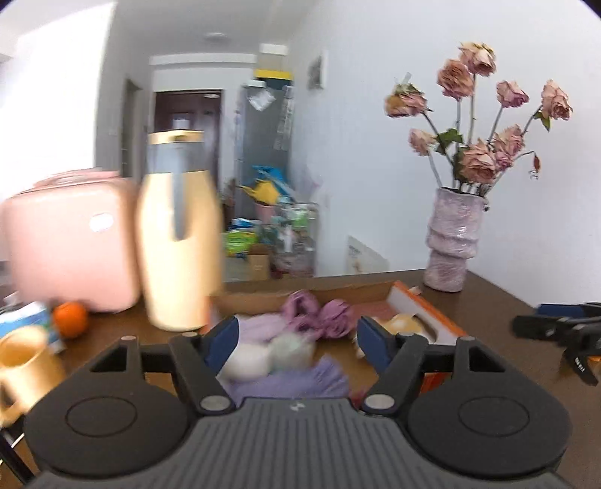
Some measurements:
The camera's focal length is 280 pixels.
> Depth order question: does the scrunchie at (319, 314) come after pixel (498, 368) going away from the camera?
Yes.
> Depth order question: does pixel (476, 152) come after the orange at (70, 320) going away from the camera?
Yes.
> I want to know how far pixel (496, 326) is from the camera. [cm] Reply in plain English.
The camera sees pixel (496, 326) at a depth of 46.8cm.
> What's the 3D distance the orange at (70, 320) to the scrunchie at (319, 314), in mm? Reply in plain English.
Going straight from the orange at (70, 320) to the scrunchie at (319, 314) covers 414mm.
